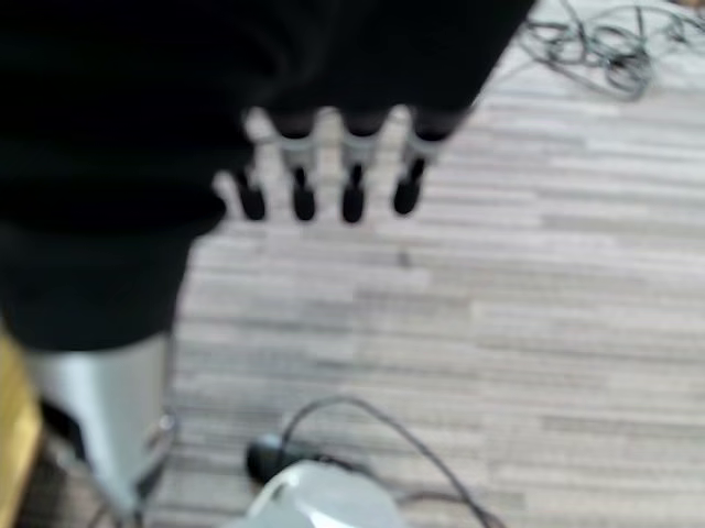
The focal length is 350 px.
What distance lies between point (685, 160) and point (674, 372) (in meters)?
0.517

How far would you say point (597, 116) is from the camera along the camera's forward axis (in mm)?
833

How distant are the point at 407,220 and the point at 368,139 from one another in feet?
1.917

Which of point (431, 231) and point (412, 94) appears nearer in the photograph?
point (412, 94)

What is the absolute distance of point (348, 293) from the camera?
64.8cm

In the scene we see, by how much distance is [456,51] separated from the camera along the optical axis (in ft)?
0.451

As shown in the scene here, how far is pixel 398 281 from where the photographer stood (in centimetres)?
65.8

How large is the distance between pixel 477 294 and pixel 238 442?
485 millimetres

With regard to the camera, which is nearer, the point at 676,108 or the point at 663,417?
the point at 663,417

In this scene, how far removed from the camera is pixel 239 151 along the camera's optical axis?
0.253 feet

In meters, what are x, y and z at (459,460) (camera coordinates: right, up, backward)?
(0.188, -0.275, -0.532)

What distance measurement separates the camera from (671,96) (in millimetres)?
864

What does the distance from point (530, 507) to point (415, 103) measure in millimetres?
612

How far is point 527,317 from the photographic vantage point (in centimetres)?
62.8

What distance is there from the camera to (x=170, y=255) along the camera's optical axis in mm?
129

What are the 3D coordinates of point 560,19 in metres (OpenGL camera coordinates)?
(0.644, 0.755, -0.997)
